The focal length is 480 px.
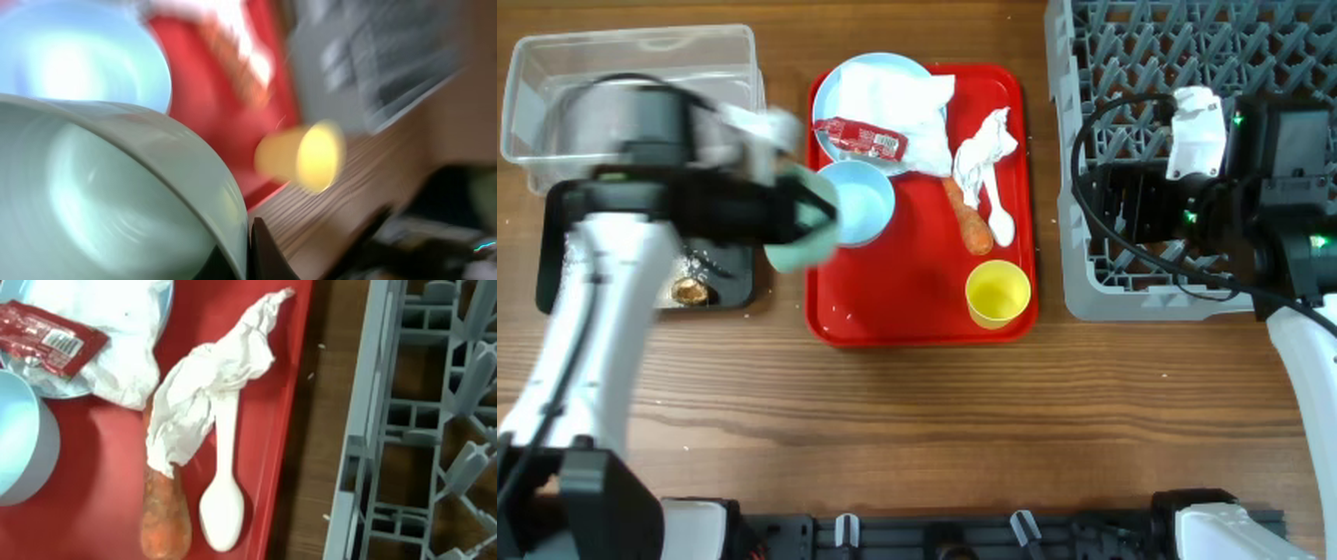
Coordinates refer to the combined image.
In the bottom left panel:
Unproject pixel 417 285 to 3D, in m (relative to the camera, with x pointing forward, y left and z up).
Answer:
(0.367, -0.120, 0.096)

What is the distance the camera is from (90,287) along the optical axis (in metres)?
0.42

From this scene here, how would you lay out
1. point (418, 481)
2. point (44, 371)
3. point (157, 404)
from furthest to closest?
point (44, 371) → point (157, 404) → point (418, 481)

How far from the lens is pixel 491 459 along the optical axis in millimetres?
303

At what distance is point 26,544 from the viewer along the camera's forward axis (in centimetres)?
38.2

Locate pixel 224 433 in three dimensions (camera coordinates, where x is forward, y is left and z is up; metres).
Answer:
(0.365, 0.019, -0.011)

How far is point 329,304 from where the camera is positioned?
0.39 m

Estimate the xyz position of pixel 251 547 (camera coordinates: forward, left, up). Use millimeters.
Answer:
(334, -1, -89)

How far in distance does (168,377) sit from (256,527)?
0.13 meters

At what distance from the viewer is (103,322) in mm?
401

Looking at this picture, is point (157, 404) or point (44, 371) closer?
point (157, 404)

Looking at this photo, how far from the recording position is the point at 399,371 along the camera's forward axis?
358 mm

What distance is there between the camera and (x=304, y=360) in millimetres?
379

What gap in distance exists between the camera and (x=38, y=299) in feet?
1.42

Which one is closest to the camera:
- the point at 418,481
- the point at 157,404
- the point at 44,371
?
the point at 418,481

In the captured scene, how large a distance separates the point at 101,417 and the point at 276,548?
185 millimetres

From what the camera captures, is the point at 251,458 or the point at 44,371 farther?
the point at 44,371

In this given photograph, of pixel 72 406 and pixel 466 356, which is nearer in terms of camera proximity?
pixel 466 356

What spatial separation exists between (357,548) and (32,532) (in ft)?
0.86

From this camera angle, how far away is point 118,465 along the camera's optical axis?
38.5 centimetres

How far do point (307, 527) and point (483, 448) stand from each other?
0.438ft

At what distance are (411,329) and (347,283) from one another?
2.80 inches

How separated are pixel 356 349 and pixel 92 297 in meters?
0.22
